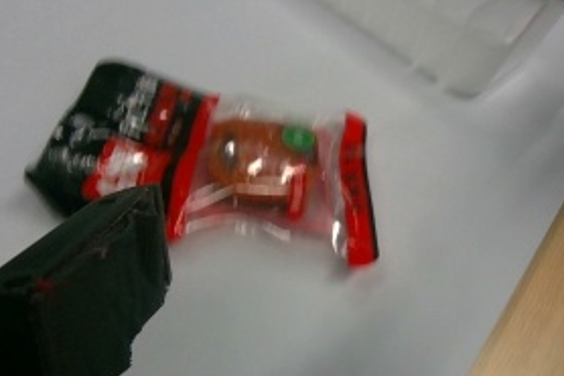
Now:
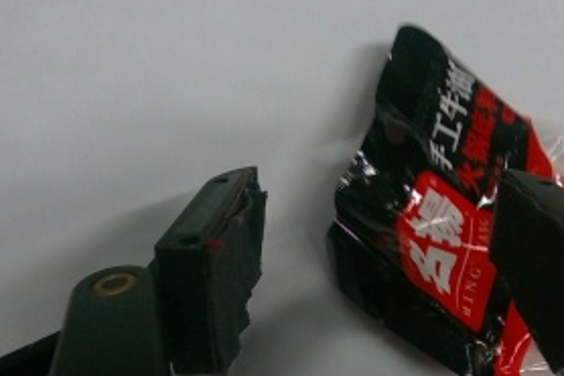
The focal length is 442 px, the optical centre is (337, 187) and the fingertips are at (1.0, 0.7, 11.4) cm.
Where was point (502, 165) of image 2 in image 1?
[180, 125]
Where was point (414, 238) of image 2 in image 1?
[105, 180]
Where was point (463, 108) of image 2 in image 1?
[147, 100]
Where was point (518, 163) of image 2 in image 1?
[186, 125]
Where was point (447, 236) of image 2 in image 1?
[131, 172]
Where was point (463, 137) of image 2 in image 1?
[149, 114]
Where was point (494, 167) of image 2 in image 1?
[173, 127]
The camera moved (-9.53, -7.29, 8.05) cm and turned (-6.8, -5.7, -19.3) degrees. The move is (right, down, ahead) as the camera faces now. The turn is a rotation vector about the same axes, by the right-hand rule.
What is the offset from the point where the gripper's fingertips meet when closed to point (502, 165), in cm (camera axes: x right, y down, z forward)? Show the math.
Same point in image 1: (180, 125)
Lens distortion: small
Without the rotation = (180, 125) rotated by (6.8, 5.7, 19.3) degrees = (261, 32)
Parallax in x = 261 − 502 = -241 px
Pixels from centre = 261 − 337 = -76 px
Depth = (focal length × move right − pixels from centre × move ahead) ÷ parallax = (442 × (-9.53) − (-76) × 8.05) ÷ (-241) = (-4212.26 − (-611.8)) ÷ (-241) = -3600.46 ÷ (-241) = 14.9 cm
Right of the camera = (x − centre x) × depth ÷ focal length = (502 − 337) × 14.9 ÷ 442 = 5.6 cm
Down from the camera = (y − centre y) × depth ÷ focal length = (165 − 187) × 14.9 ÷ 442 = -0.7 cm
Offset = (right, down, depth) − fingertips = (5.6, -0.7, 14.9) − (1.0, 0.7, 11.4) = (4.6, -1.4, 3.5) cm
Between the fingers? no
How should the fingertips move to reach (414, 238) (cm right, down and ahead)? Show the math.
Same point in image 1: (105, 180)
Lens distortion: small
Without the rotation = (105, 180) rotated by (6.8, 5.7, 19.3) degrees = (177, 62)
Parallax in x = 177 − 414 = -237 px
Pixels from centre = 177 − 337 = -160 px
Depth = (focal length × move right − pixels from centre × move ahead) ÷ parallax = (442 × (-9.53) − (-160) × 8.05) ÷ (-237) = (-4212.26 − (-1288)) ÷ (-237) = -2924.26 ÷ (-237) = 12.3 cm
Right of the camera = (x − centre x) × depth ÷ focal length = (414 − 337) × 12.3 ÷ 442 = 2.1 cm
Down from the camera = (y − centre y) × depth ÷ focal length = (238 − 187) × 12.3 ÷ 442 = 1.4 cm
Offset = (right, down, depth) − fingertips = (2.1, 1.4, 12.3) − (1.0, 0.7, 11.4) = (1.1, 0.7, 0.9) cm
Between the fingers? maybe
